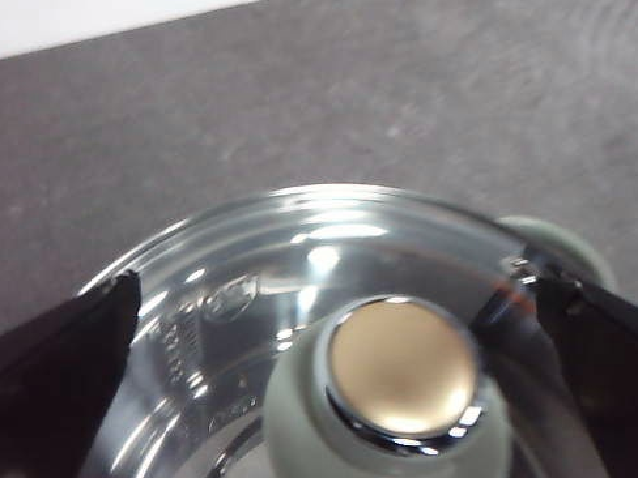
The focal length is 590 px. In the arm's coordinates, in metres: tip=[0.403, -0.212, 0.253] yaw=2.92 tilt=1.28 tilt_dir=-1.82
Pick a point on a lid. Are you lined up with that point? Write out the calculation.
Lid: at (237, 277)
Going straight down, the gripper lands at: (330, 377)
Gap right in the picture: about -0.039 m
Gap up in the picture: about 0.095 m
Picture right, in the arm's axes = (cos(yaw), sin(yaw)) = (cos(2.92), sin(2.92)) = (-0.976, 0.220)
Picture up, in the arm's axes = (-sin(yaw), cos(yaw)) = (-0.220, -0.976)
Move = gap right * picture right + gap up * picture up = -0.039 * (-0.976, 0.220) + 0.095 * (-0.220, -0.976) = (0.017, -0.101) m
Goal = tip + move = (0.403, -0.212) + (0.017, -0.101) = (0.420, -0.313) m
Distance to move = sqrt(0.017^2 + (-0.101)^2) = 0.102 m
Lined up (within 0.02 m)? 0.102 >= 0.02, so no
